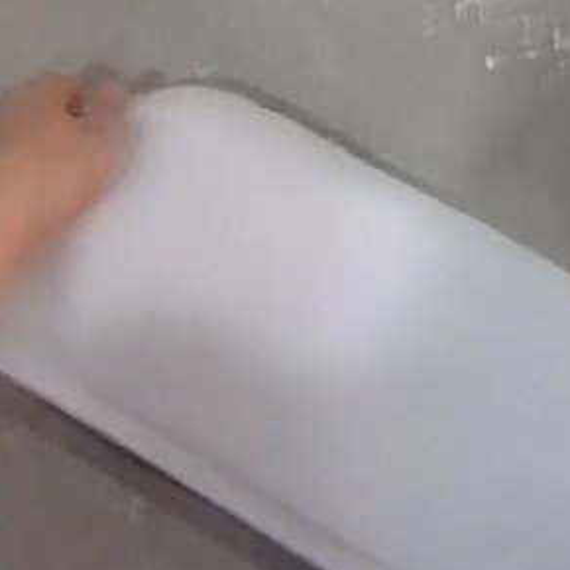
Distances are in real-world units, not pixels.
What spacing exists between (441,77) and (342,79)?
2.52 inches

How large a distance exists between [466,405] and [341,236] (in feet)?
0.400

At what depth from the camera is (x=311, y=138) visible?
2.501 feet

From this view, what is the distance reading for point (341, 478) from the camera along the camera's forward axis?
0.723 meters

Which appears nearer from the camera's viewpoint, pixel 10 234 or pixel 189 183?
pixel 10 234

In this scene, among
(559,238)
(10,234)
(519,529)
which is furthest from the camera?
(559,238)

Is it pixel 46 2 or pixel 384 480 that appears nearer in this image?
pixel 384 480

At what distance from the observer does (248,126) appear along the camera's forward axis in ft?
2.487

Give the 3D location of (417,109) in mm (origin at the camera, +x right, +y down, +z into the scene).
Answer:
(85, -113, 837)

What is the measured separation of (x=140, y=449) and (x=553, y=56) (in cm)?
37.1

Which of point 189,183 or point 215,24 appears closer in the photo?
point 189,183

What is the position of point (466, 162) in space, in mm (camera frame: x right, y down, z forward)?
(115, -77, 819)

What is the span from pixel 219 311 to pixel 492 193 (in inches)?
7.72

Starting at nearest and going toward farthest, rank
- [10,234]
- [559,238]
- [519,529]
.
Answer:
[10,234] < [519,529] < [559,238]

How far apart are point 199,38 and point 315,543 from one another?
34.5 cm

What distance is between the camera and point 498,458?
0.708 metres

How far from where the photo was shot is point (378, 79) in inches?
33.43

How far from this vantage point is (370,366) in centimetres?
73.4

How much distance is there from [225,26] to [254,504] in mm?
324

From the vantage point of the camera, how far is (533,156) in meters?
0.829

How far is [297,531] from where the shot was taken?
0.718 metres

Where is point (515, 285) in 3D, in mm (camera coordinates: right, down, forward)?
(130, 1, 727)

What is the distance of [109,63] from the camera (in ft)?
2.759
